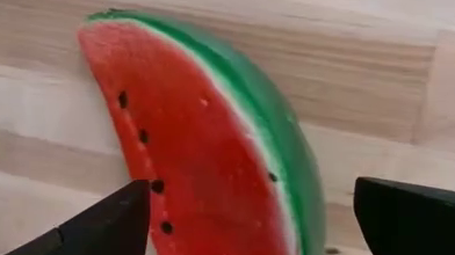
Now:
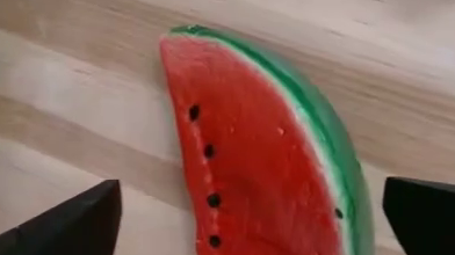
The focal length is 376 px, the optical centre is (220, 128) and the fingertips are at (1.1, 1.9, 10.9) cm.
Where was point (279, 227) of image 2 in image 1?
[220, 201]
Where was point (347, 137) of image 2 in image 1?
[280, 99]
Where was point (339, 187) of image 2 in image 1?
[271, 150]
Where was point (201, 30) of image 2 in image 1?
[116, 13]
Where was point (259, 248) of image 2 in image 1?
[206, 226]
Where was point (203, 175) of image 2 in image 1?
[143, 162]
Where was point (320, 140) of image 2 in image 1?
[245, 106]
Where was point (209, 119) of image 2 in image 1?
[138, 104]
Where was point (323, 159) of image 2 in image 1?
[250, 125]
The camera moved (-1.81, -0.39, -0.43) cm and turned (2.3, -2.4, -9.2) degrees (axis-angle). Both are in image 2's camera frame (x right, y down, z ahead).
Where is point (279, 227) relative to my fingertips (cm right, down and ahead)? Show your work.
In image 1: (220, 201)
Lens distortion: small
Without the rotation = (220, 201) rotated by (-2.3, 2.4, 9.2) degrees = (223, 217)
Shift in x = 223 - 279 = -56 px
Pixels from centre = 223 - 220 = 3 px
Depth = (focal length * move right - pixels from centre * move ahead) / shift = (376 * (-1.81) - 3 * (-0.43)) / (-56) = (-680.56 - (-1.29)) / (-56) = -679.27 / (-56) = 12.1 cm
Right of the camera = (x - centre x) * depth / focal length = (279 - 220) * 12.1 / 376 = 1.9 cm
Down from the camera = (y - centre y) * depth / focal length = (227 - 128) * 12.1 / 376 = 3.2 cm
Offset = (right, down, depth) - fingertips = (1.9, 3.2, 12.1) - (1.1, 1.9, 10.9) = (0.8, 1.3, 1.2) cm
Is that point where the fingertips would close? maybe
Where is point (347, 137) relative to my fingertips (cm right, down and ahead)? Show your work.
In image 1: (280, 99)
Lens distortion: small
Without the rotation = (280, 99) rotated by (-2.3, 2.4, 9.2) degrees = (299, 125)
Shift in x = 299 - 347 = -48 px
Pixels from centre = 299 - 220 = 79 px
Depth = (focal length * move right - pixels from centre * move ahead) / shift = (376 * (-1.81) - 79 * (-0.43)) / (-48) = (-680.56 - (-33.97)) / (-48) = -646.59 / (-48) = 13.5 cm
Right of the camera = (x - centre x) * depth / focal length = (347 - 220) * 13.5 / 376 = 4.6 cm
Down from the camera = (y - centre y) * depth / focal length = (137 - 128) * 13.5 / 376 = 0.3 cm
Offset = (right, down, depth) - fingertips = (4.6, 0.3, 13.5) - (1.1, 1.9, 10.9) = (3.5, -1.6, 2.6) cm
Is that point where the fingertips would close? no
